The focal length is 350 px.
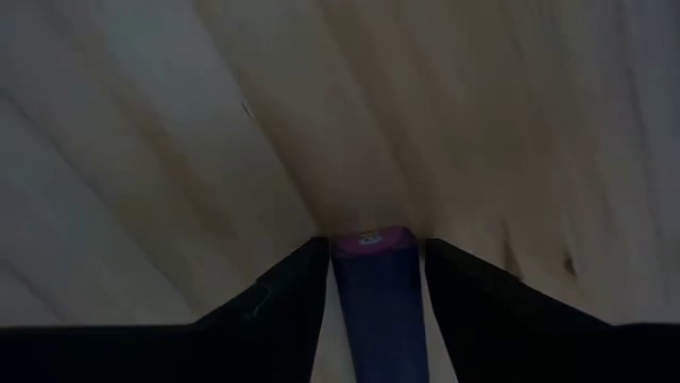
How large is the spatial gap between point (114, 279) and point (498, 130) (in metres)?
0.12

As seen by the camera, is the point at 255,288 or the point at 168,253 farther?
the point at 168,253

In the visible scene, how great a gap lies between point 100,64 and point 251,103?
0.04 meters

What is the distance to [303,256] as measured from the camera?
0.09m

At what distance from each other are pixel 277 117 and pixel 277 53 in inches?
0.62

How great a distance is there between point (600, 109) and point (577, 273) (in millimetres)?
56

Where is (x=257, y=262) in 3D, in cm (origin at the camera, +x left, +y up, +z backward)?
(2.6, -2.1, -10.6)

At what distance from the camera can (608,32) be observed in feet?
0.30

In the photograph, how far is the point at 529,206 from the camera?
107 millimetres

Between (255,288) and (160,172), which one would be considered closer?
(255,288)

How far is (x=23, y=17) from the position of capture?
7.9cm

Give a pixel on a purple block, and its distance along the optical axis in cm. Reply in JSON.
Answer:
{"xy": [371, 279], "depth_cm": 10.0}

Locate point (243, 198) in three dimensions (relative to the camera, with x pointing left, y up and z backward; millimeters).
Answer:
(28, -1, -98)

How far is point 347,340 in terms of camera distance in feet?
0.39

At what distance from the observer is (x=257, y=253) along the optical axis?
0.10 m

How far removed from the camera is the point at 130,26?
0.08 metres

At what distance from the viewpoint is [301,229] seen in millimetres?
103
